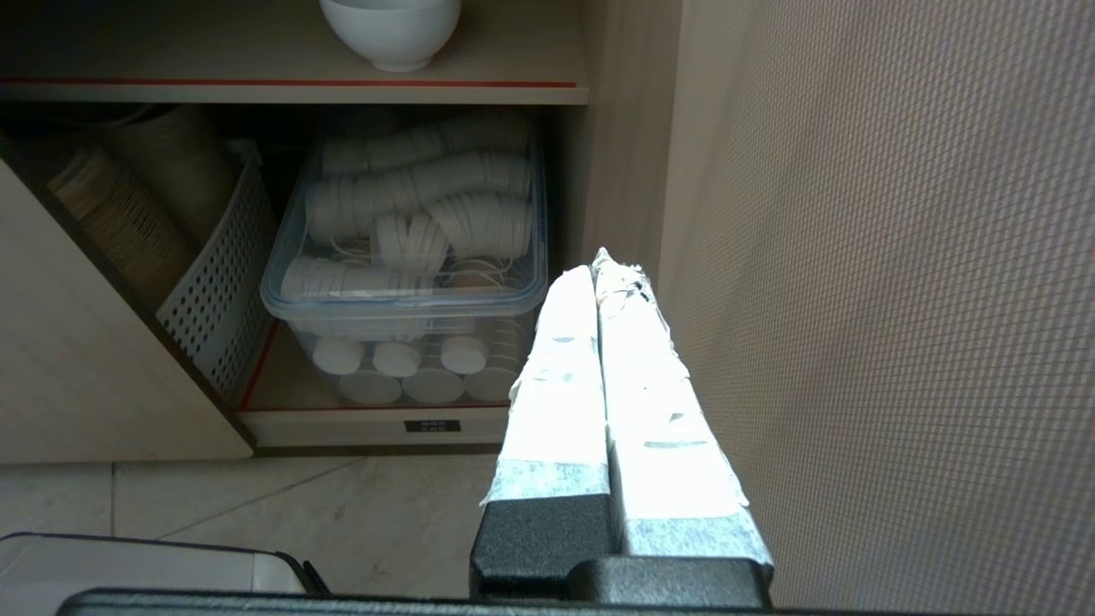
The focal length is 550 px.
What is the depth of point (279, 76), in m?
0.468
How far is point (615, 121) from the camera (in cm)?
33.9
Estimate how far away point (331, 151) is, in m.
0.731
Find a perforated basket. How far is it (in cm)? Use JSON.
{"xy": [215, 317], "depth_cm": 68.3}
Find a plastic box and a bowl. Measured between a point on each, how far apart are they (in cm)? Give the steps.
Plastic box: pixel (412, 334), depth: about 62.0 cm
Bowl: pixel (397, 31), depth: about 43.3 cm
Gap across the image: about 25.1 cm
Depth gap = 62.0 - 43.3 = 18.7 cm
Straight-line distance = sqrt(gap across the image^2 + depth gap^2) = sqrt(25.1^2 + 18.7^2) = 31.3 cm
